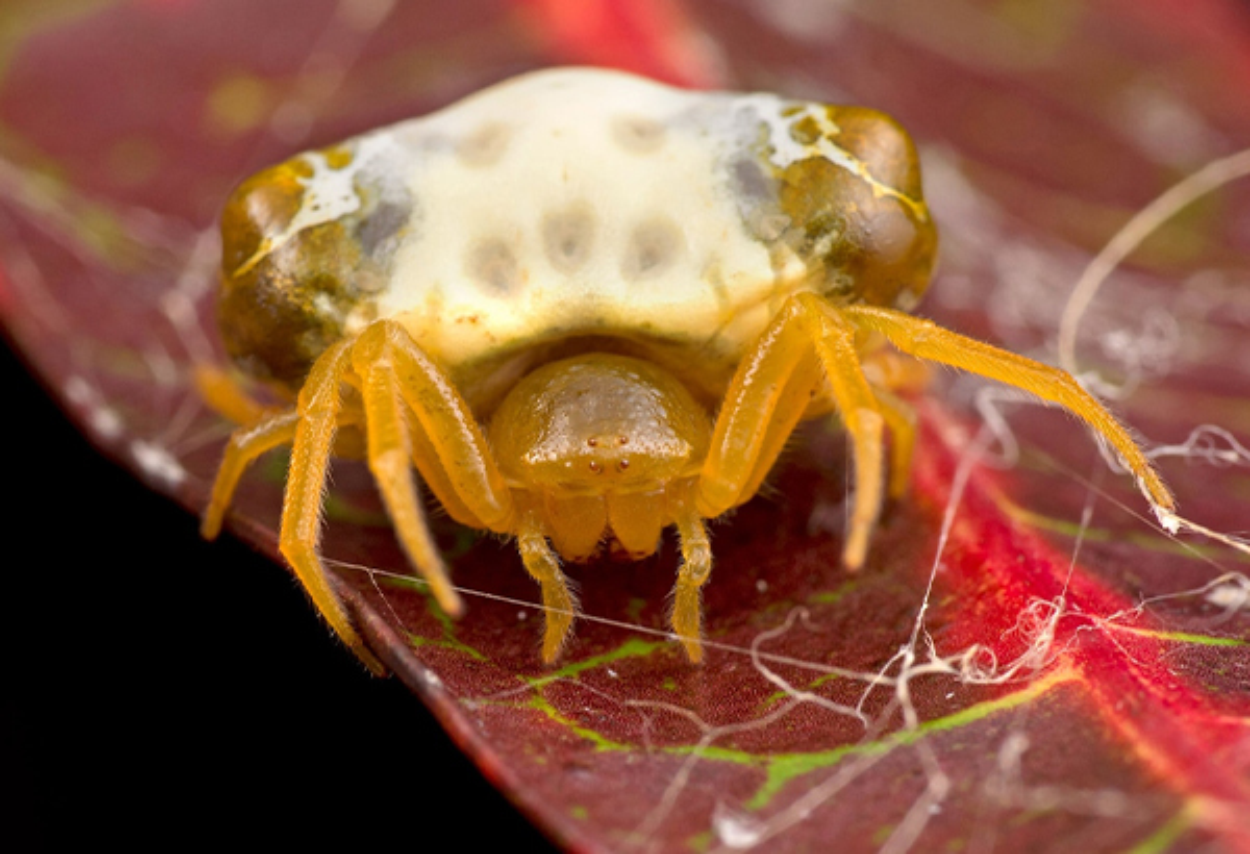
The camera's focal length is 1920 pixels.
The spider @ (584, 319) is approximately 0.8 centimetres in width.
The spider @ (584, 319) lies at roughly 2.7 centimetres from the camera.
